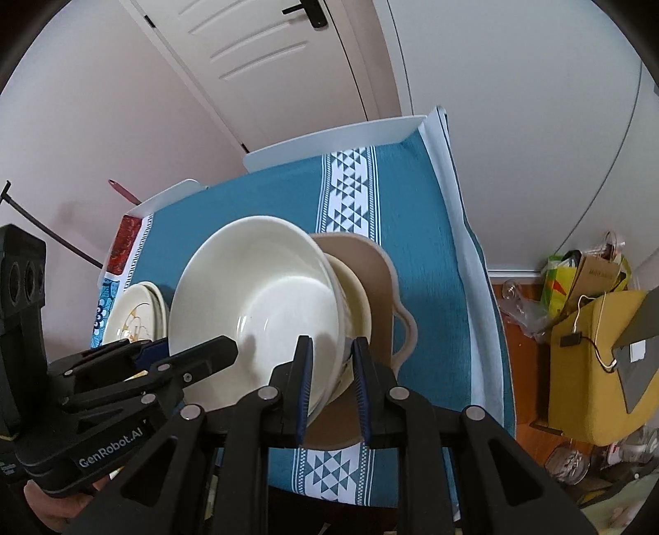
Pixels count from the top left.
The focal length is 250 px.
Looking at this photo, would you say the spot at (218, 96) is nearer to the camera than the smaller cream bowl near (354, 296)? Yes or no?
Answer:
No.
How much extra distance from the camera does the spot at (313, 110) have compared with the spot at (225, 361)? Answer in a sentence.
Answer:
My estimate is 36.6 inches.
If you stretched a string from the smaller cream bowl near (354, 296) straight to the spot at (316, 101), how long would it be? Tell me briefly.
Answer:
About 48.3 inches, straight-line.
